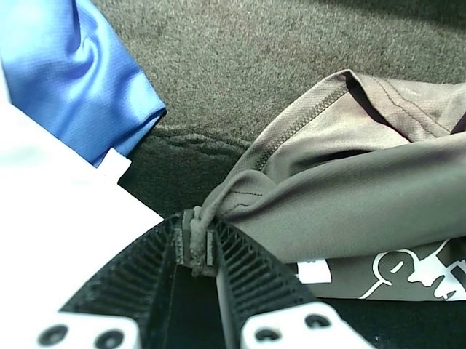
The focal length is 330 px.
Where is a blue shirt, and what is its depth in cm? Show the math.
Location: (73, 73)
Edge pixels: (19, 109), (119, 39)
Size in the image = √((119 - 19)² + (109 - 39)²) = 122 px
Physical size ≈ 6.6 cm
Depth = focal length × physical size / size in the image = 330 × 6.6 / 122 = 17.9 cm
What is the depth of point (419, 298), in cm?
19.8
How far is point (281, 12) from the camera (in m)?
0.207
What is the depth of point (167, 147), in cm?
21.4
